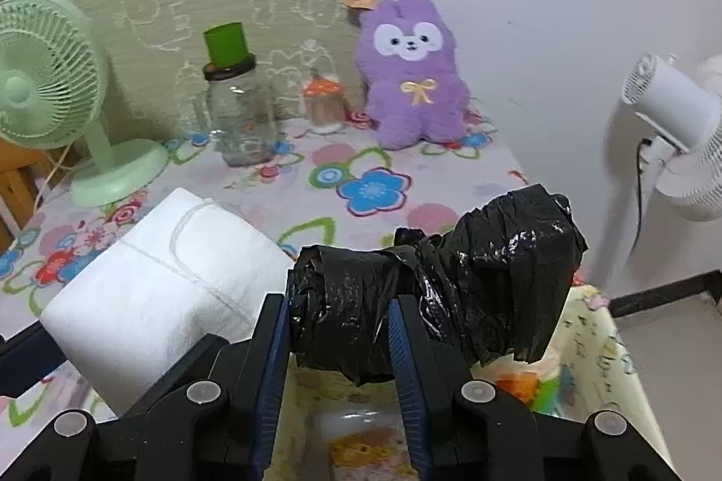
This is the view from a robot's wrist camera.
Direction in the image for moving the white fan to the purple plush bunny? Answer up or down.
up
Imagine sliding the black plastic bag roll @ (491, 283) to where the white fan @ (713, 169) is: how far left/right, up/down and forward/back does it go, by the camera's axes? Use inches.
19.5 inches right, 2.5 inches up, 13.5 inches forward
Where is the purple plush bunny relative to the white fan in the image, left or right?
left
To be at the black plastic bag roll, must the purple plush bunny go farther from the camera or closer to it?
closer
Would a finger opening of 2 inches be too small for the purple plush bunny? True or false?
true
